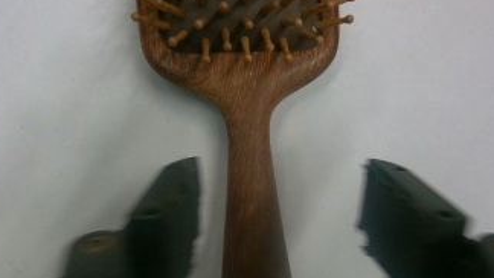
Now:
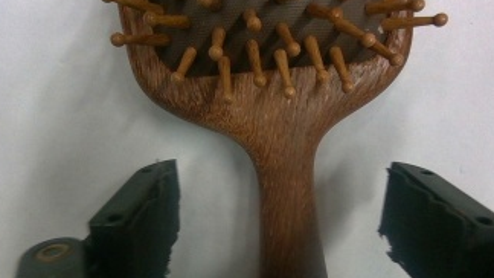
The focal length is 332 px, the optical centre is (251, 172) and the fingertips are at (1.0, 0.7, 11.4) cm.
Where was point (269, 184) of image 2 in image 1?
[235, 132]
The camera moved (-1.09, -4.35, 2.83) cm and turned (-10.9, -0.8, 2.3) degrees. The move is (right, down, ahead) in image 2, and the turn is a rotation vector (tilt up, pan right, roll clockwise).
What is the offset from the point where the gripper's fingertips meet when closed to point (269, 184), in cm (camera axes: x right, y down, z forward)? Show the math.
In image 1: (235, 132)
Lens distortion: small
Without the rotation = (235, 132) rotated by (10.9, 0.8, -2.3) degrees = (236, 66)
Disparity in y = 66 - 184 = -118 px
Pixels from centre = 66 - 172 = -106 px
Depth = (focal length × move down - pixels from centre × move ahead) / disparity = (332 × (-4.35) - (-106) × 2.83) / (-118) = (-1444.2 - (-299.98)) / (-118) = -1144.22 / (-118) = 9.7 cm
Right of the camera = (x - centre x) × depth / focal length = (269 - 251) × 9.7 / 332 = 0.5 cm
Down from the camera = (y - centre y) × depth / focal length = (184 - 172) × 9.7 / 332 = 0.4 cm
From the fingertips = (right, down, depth) - fingertips = (0.5, 0.4, 9.7) - (1.0, 0.7, 11.4) = (-0.5, -0.3, -1.7) cm
Between the fingers? yes
